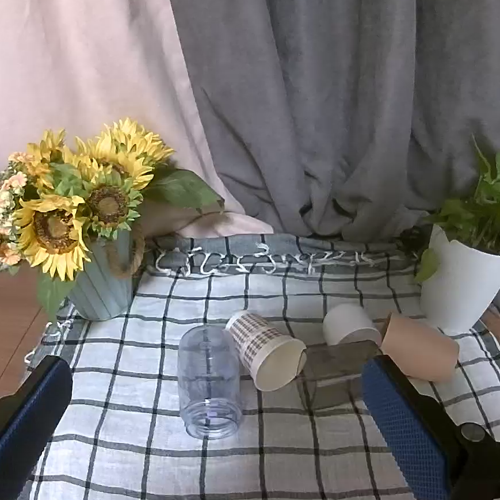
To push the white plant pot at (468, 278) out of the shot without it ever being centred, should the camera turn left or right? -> left
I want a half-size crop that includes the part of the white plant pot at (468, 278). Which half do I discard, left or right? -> left
